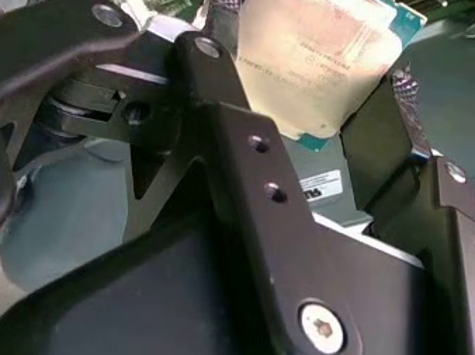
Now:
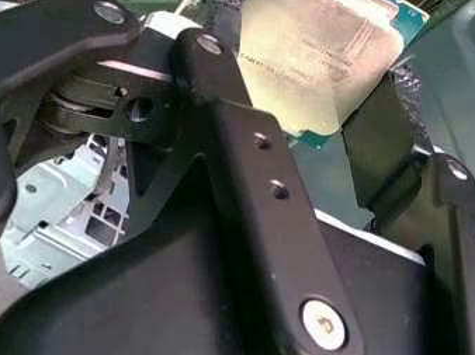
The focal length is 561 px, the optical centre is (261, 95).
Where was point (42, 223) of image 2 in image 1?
out of view
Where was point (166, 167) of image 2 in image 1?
on the gripper
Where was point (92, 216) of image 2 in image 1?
out of view
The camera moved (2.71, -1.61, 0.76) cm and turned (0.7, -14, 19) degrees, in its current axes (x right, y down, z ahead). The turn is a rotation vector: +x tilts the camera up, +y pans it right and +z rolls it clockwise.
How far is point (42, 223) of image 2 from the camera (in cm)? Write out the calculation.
Match in image 1: out of view, so can't triangulate
Depth by eye ~ 31.6 cm
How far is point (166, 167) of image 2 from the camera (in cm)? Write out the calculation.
Match in image 1: it moves with the camera, so can't triangulate
Depth by eye ~ 9.9 cm
